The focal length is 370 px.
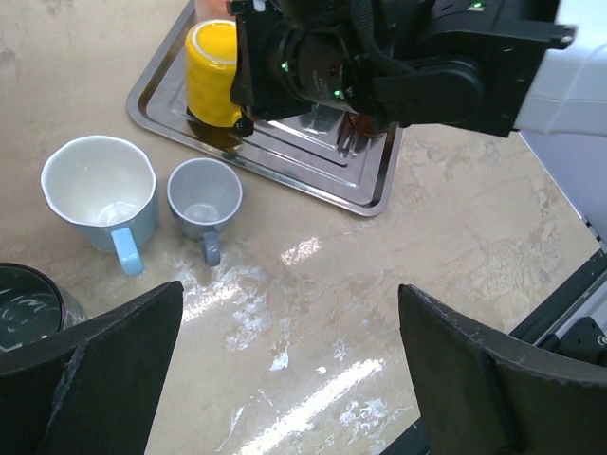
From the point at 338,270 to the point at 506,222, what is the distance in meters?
0.296

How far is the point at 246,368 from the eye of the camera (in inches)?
15.14

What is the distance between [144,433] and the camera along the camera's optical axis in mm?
113

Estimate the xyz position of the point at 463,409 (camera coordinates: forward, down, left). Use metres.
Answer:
(0.087, 0.043, -0.037)

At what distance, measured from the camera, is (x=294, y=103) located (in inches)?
12.80

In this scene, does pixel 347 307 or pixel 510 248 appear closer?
pixel 347 307

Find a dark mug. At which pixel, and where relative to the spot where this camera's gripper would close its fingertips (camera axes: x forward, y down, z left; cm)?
(24, 303), offset (18.6, 4.3, 25.3)

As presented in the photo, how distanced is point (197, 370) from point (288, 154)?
0.279 m

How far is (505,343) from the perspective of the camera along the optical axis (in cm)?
8.6

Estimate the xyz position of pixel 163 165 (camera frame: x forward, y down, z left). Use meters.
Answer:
(0.431, -0.076, 0.171)

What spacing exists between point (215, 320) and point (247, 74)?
0.246 m

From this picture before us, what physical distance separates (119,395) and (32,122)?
429 millimetres

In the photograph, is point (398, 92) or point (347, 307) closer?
point (398, 92)

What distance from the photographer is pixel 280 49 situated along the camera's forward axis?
0.872ft

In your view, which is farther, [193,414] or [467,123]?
[193,414]

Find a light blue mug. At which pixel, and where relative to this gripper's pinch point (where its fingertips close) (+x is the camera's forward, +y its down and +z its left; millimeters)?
(100, 190), offset (198, -63, 190)

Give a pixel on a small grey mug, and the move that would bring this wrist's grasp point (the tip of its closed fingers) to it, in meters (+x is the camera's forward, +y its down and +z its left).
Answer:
(204, 197), offset (0.264, -0.061, 0.109)

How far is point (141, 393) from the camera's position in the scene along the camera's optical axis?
111 mm

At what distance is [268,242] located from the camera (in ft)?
1.437

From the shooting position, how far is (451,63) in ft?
0.583
